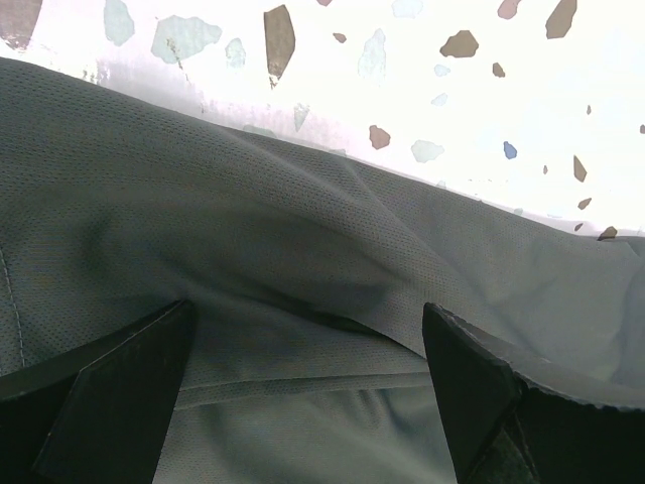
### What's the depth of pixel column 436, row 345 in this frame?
Roughly 13.0 centimetres

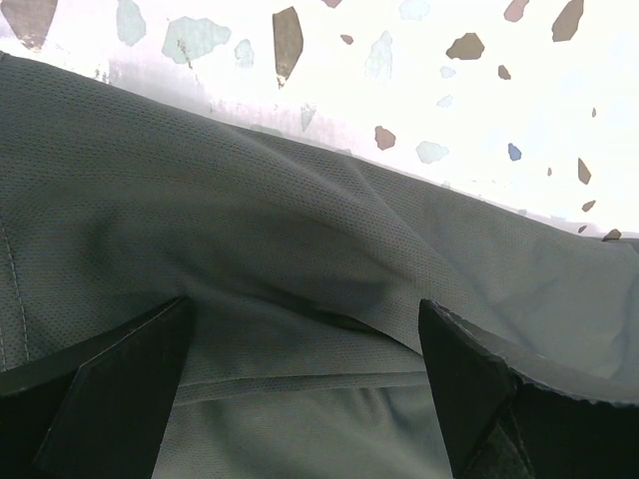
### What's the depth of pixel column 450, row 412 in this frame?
Roughly 11.2 centimetres

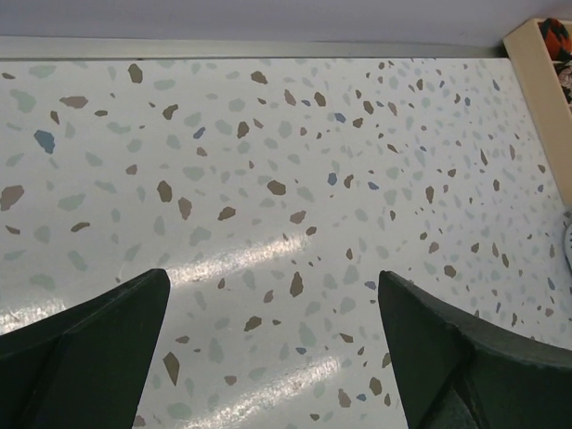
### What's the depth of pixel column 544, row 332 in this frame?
Roughly 50.5 centimetres

